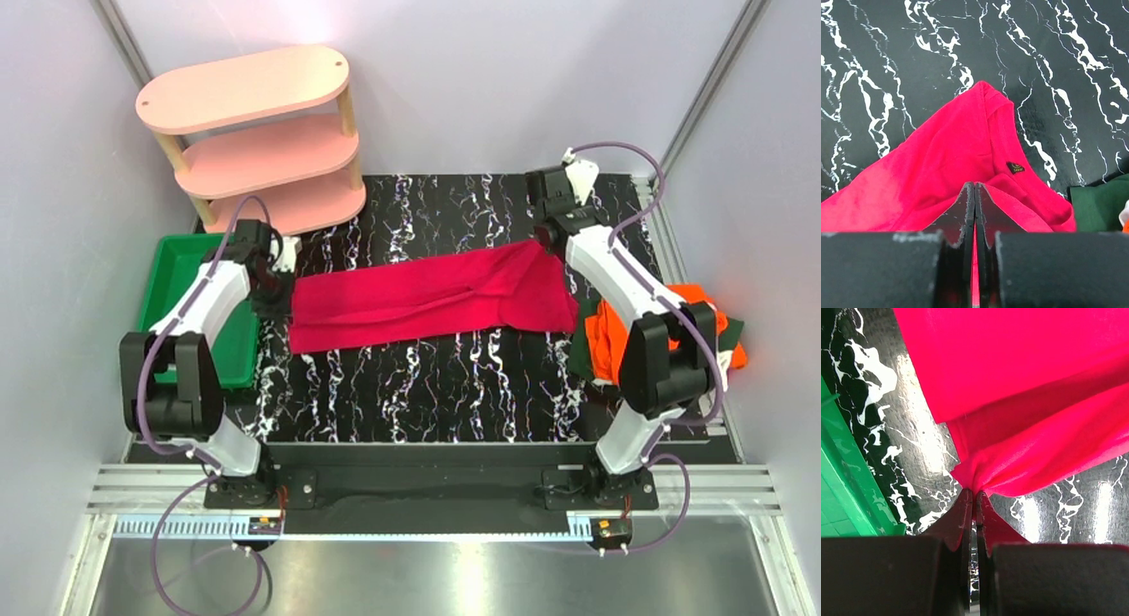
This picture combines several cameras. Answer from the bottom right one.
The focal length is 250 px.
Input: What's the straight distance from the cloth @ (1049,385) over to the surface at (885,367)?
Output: Approx. 4.7 inches.
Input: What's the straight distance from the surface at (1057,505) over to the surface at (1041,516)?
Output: Approx. 0.8 inches.
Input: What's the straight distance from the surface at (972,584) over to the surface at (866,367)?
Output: Approx. 6.2 inches.
